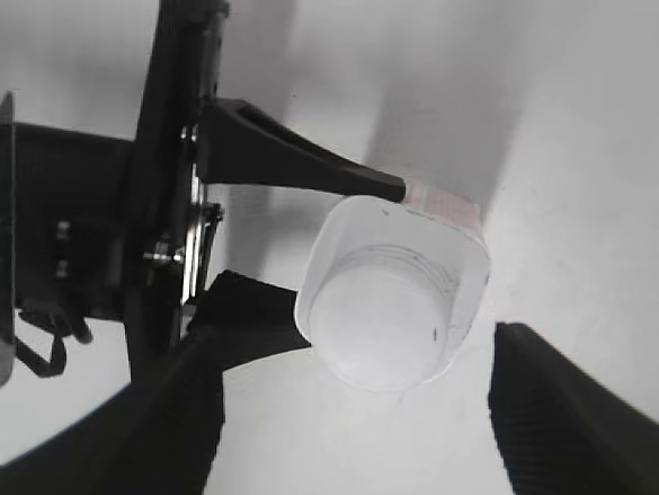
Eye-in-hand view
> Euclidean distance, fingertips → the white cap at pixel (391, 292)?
0.033m
